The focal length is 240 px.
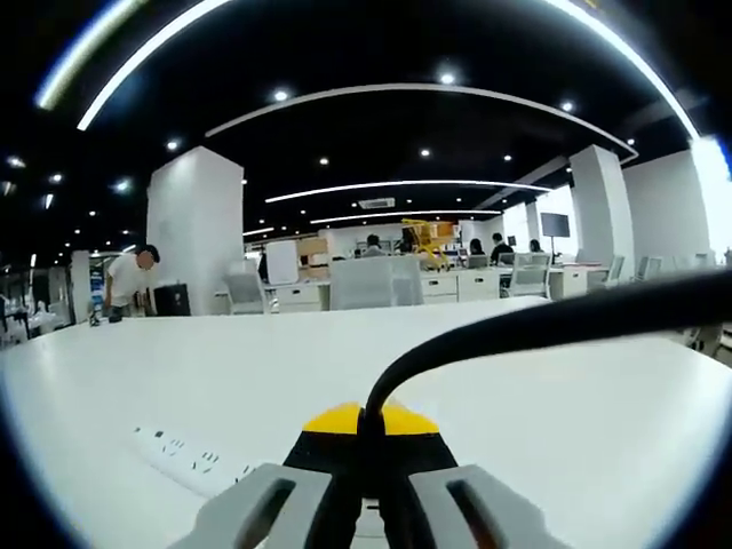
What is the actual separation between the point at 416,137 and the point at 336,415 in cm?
390.1

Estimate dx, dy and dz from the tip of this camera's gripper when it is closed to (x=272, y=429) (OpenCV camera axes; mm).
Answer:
(-98, 68, 50)

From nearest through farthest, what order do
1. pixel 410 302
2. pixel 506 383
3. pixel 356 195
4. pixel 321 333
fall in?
pixel 506 383
pixel 321 333
pixel 410 302
pixel 356 195

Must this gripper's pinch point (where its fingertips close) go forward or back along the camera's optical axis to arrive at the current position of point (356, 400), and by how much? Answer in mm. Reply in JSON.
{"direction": "forward", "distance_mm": 103}

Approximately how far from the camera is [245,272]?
2.029 meters

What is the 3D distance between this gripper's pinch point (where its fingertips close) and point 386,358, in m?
0.215

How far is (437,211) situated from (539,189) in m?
2.615

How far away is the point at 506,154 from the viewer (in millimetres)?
3287

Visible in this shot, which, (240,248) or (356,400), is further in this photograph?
(240,248)

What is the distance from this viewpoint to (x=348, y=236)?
16.397ft

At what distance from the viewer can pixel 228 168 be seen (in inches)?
99.16

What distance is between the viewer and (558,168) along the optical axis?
324.3cm

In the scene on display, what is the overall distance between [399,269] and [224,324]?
84.6 centimetres

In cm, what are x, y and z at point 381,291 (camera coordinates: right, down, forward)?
(5.9, 0.0, 121.1)

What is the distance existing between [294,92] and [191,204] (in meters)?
1.648

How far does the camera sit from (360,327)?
52.7 centimetres

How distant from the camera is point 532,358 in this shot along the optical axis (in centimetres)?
26.3

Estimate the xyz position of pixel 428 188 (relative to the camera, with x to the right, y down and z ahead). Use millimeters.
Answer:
(1234, -2166, 4656)

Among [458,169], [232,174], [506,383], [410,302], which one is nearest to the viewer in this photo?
[506,383]

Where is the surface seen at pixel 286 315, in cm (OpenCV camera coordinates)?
(-25.7, 7.4, 71.6)

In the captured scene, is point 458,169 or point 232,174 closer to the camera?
point 232,174

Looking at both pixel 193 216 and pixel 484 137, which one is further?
pixel 484 137

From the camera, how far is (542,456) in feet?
0.348

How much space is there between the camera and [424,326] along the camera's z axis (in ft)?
1.597

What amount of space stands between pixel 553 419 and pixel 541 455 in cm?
4.9

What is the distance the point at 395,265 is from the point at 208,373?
102.2 centimetres

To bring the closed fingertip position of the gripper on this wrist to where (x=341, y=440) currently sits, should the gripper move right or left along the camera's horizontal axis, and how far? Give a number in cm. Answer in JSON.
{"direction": "left", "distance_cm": 2.1}
